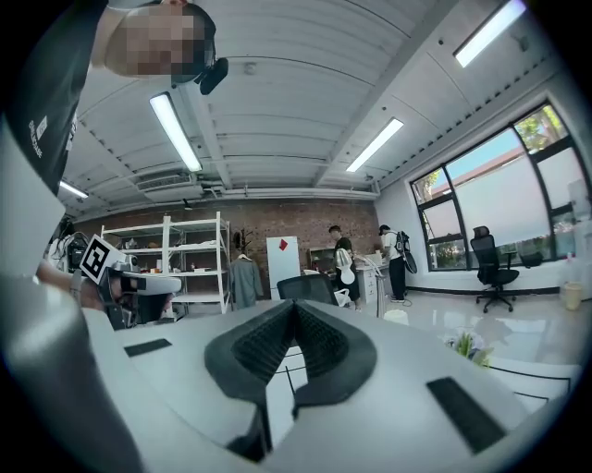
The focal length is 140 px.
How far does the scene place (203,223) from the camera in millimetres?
2061

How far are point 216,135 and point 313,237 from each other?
2.605 m

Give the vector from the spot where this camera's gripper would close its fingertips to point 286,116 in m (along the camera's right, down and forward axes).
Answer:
(-0.138, -1.556, 1.378)

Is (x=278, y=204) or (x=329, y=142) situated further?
(x=278, y=204)

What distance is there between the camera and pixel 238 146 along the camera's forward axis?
186.1 cm

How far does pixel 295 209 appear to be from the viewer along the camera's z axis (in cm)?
315.0

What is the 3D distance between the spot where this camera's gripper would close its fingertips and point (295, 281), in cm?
107.9

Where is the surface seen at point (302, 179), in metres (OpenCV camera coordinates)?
(0.102, -1.232, 3.073)

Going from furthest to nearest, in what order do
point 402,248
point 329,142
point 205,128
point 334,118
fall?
point 402,248 → point 329,142 → point 334,118 → point 205,128

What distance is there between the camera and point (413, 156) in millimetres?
2239

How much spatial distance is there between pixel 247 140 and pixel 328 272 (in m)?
2.830

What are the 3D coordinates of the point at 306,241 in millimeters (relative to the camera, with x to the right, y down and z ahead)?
(201, 182, 3053)

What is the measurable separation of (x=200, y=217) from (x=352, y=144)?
3320mm

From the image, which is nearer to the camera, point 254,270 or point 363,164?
point 254,270

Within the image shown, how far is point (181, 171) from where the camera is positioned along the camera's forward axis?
1.682 meters

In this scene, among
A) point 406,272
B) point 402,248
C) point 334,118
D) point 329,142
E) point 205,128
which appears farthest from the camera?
point 406,272

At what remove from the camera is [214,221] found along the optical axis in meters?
2.085

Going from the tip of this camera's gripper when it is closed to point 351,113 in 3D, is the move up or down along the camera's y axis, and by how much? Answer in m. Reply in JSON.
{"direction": "up", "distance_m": 1.655}

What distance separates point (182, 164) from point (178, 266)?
1929 millimetres

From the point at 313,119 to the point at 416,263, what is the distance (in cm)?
348.5

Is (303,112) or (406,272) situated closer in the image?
(303,112)

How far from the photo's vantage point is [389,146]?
80.02 inches

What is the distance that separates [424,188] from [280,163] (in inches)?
125.99

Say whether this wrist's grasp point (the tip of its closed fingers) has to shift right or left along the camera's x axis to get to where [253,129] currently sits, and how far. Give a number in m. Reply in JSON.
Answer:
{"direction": "left", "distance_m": 0.594}

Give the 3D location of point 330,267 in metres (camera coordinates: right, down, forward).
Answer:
(0.730, 0.753, 2.976)

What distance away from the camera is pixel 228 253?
8.297 feet

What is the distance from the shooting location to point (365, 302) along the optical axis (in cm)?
251.9
